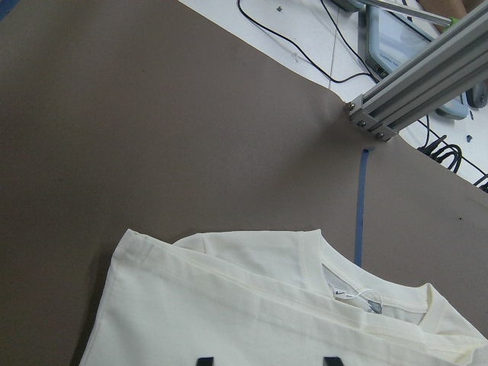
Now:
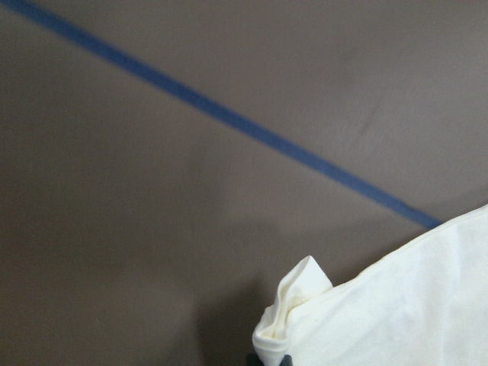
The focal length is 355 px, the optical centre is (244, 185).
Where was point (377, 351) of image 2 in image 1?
out of view
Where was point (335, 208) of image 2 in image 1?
out of view
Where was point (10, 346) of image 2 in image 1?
out of view
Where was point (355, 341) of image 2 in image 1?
out of view
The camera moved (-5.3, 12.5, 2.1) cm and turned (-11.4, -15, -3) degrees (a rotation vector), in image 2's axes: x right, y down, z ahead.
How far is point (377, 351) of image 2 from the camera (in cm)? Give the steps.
Same point in image 1: out of view, so can't triangulate
Depth: about 22.7 cm
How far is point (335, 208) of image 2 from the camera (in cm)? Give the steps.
Same point in image 1: out of view, so can't triangulate
Depth: about 24.1 cm
